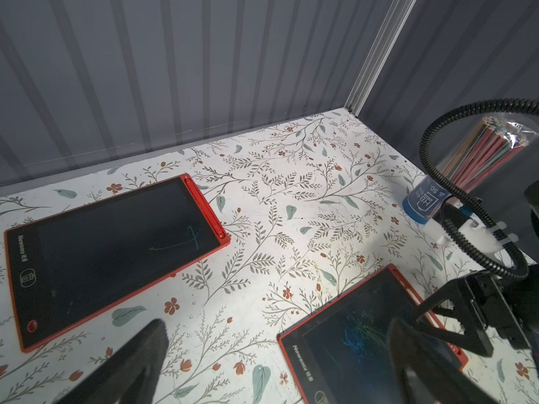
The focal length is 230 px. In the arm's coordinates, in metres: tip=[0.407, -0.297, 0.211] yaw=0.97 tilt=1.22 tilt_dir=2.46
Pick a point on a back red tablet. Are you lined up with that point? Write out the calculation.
Back red tablet: pixel (110, 251)
Where the gripper would land if lowered straight down: (237, 384)
Error right in the picture: about -0.172 m
Error up in the picture: about 0.121 m
Picture right, in the arm's axes = (cos(yaw), sin(yaw)) = (cos(0.97), sin(0.97)) = (0.565, 0.825)
Picture up, in the arm's axes = (-sin(yaw), cos(yaw)) = (-0.825, 0.565)
Move = error right * picture right + error up * picture up = -0.172 * (0.565, 0.825) + 0.121 * (-0.825, 0.565) = (-0.197, -0.074) m
New position = tip + move = (0.407, -0.297) + (-0.197, -0.074) = (0.210, -0.371) m
Length of the move = sqrt((-0.197)^2 + (-0.074)^2) = 0.210 m
Lined up (within 0.02 m)? 0.210 >= 0.02, so no
